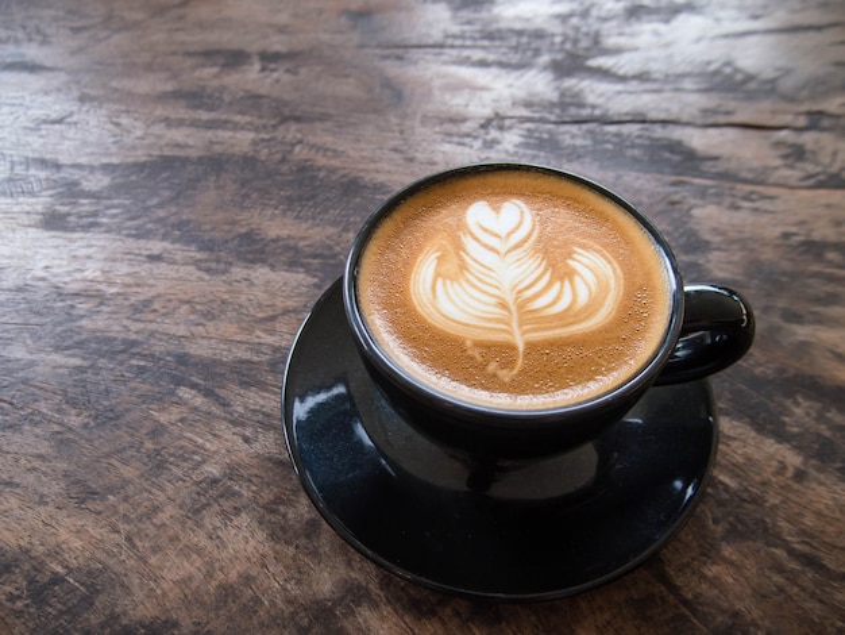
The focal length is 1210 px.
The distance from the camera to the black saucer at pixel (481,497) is 0.395m.
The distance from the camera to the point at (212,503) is 0.403m.
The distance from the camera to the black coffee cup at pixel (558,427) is 0.361m.
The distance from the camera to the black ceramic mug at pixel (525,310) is 0.393m.
